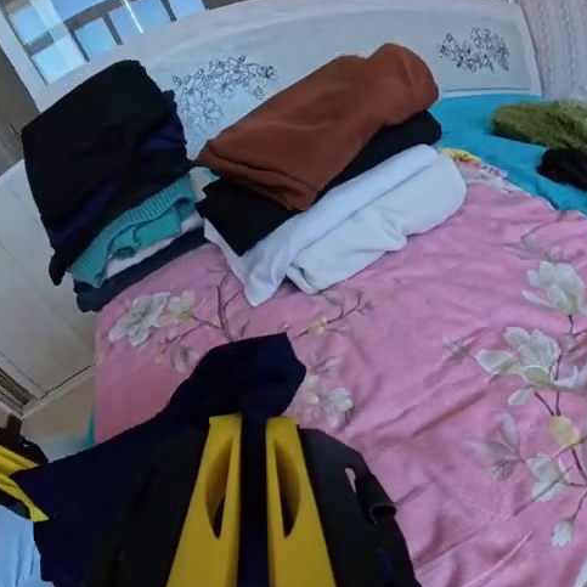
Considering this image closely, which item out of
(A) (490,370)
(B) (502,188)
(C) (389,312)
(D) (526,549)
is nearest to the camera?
(D) (526,549)

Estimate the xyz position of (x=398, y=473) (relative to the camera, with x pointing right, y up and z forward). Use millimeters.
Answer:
(89, -138, 242)

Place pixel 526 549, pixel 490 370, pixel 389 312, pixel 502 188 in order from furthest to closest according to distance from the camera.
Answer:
pixel 502 188
pixel 389 312
pixel 490 370
pixel 526 549

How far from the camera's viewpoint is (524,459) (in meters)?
0.23

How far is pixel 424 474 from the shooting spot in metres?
0.24

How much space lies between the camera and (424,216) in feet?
1.51

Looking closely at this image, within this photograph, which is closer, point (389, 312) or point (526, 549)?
point (526, 549)

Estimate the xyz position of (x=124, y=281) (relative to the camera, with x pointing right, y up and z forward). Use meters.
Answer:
(-0.309, 0.038, 0.599)

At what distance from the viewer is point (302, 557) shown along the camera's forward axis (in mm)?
56

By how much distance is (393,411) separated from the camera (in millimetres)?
289

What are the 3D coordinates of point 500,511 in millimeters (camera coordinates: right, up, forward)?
(170, -151, 203)

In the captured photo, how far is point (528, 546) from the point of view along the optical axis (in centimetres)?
17.5

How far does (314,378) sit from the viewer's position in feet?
1.09

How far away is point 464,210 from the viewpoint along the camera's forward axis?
1.681 feet

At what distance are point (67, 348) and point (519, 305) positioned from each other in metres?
1.58

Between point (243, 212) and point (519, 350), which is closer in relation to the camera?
point (519, 350)

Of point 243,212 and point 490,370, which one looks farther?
point 243,212

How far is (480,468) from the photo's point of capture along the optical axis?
9.20 inches

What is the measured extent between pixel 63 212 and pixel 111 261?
122mm

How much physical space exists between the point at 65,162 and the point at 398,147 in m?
0.49

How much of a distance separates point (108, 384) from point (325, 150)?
41.3 cm

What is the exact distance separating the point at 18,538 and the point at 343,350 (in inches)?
18.05

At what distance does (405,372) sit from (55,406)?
64.06 inches
